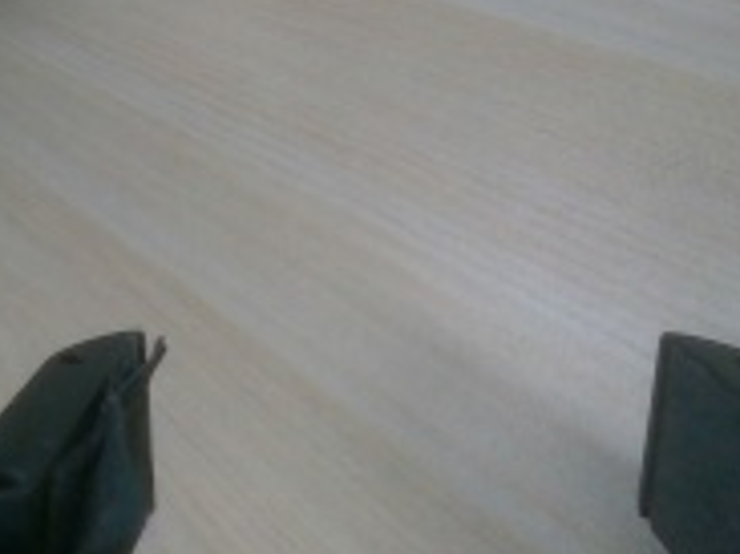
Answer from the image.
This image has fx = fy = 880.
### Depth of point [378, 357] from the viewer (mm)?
157 mm

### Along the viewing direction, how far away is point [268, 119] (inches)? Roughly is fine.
8 in

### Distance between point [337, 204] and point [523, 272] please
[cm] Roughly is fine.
4 cm

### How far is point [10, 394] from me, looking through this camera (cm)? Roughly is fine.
19 cm

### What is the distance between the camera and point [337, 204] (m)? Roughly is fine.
0.18 m

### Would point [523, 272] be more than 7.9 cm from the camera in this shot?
yes

